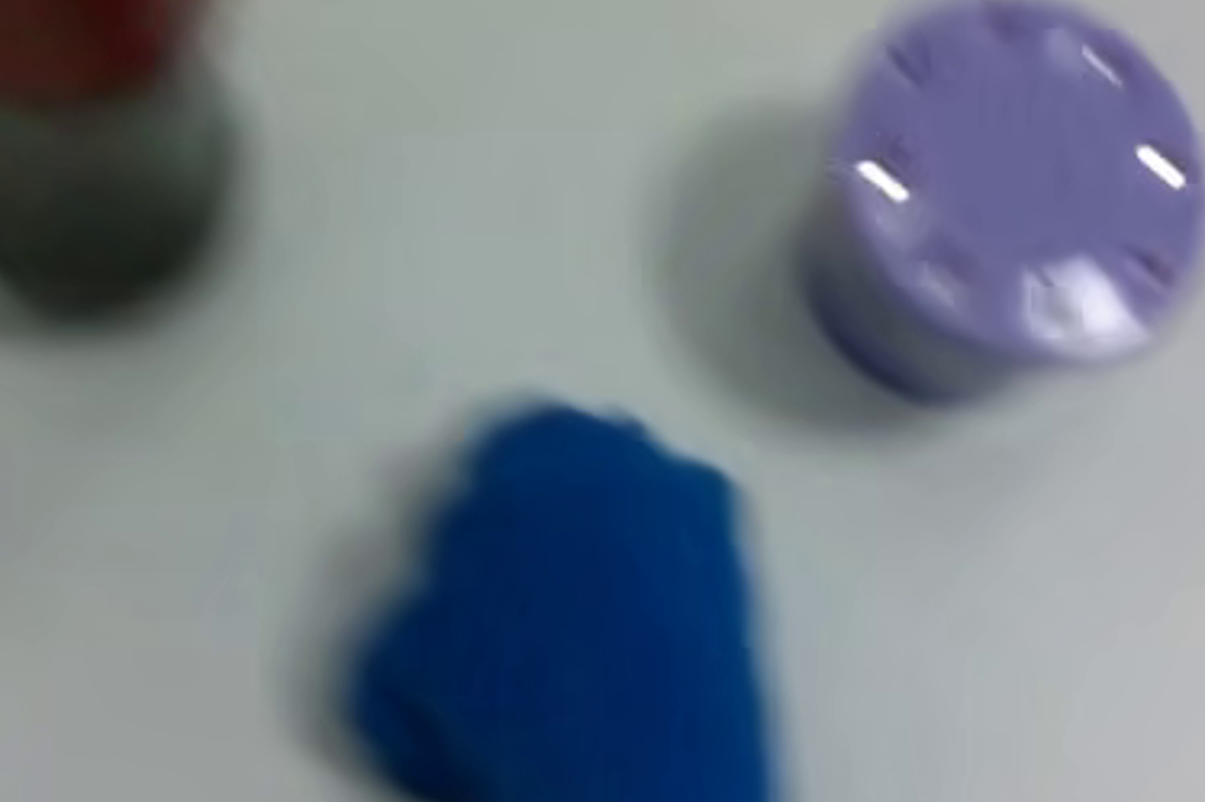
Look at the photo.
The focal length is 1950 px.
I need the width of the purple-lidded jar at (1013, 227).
Approximately 7.5 centimetres
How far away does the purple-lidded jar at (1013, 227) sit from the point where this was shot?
Approximately 38.2 centimetres
